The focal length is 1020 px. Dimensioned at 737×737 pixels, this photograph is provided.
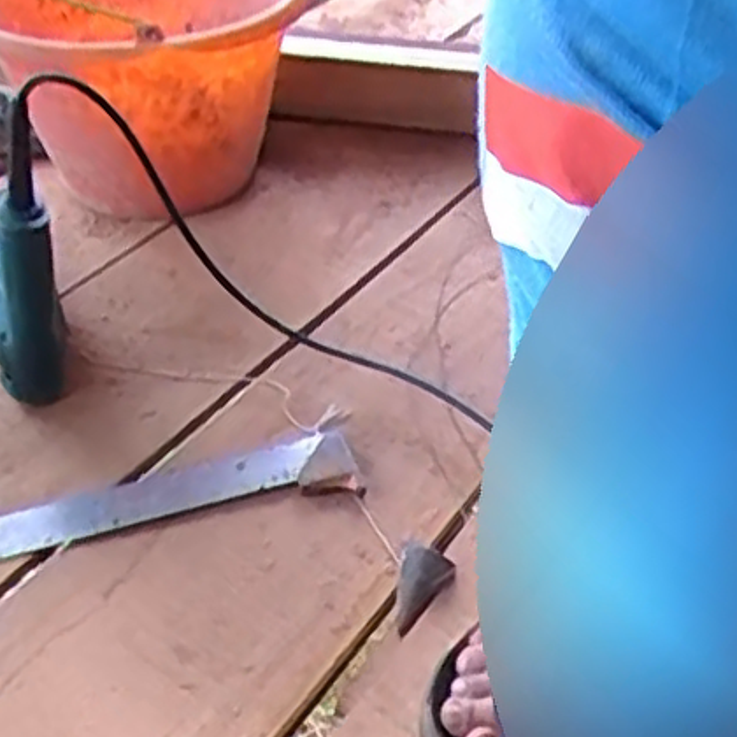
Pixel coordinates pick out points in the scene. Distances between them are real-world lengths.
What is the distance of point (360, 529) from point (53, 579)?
0.19 metres

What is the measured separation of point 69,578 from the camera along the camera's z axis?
617mm

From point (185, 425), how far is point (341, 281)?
204 millimetres

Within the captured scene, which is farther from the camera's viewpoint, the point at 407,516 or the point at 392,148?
the point at 392,148

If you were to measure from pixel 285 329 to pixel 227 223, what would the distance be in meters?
0.14

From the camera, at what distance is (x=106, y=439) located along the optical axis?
0.69 meters

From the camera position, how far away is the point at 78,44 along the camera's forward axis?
0.87m

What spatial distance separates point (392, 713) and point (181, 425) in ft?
0.84

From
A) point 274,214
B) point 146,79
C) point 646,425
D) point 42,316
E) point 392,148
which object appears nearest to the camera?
point 646,425

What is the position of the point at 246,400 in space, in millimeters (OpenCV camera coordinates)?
(-89, 24, 743)

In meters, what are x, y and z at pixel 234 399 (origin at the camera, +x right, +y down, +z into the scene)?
(-0.098, 0.022, 0.744)

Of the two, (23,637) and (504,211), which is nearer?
(504,211)

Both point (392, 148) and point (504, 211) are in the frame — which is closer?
point (504, 211)

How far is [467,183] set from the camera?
3.229 ft

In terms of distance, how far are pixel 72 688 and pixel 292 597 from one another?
137 millimetres

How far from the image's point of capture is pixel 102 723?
1.827 feet

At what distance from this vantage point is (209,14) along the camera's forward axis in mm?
957

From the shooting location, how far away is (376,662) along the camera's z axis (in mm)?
597

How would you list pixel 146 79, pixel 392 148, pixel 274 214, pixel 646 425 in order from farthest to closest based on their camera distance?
1. pixel 392 148
2. pixel 274 214
3. pixel 146 79
4. pixel 646 425

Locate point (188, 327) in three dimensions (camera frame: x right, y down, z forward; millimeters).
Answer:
(-140, -32, 791)

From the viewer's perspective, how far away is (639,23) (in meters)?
0.19

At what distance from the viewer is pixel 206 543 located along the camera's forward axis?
644 mm

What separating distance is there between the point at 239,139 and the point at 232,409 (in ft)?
0.86
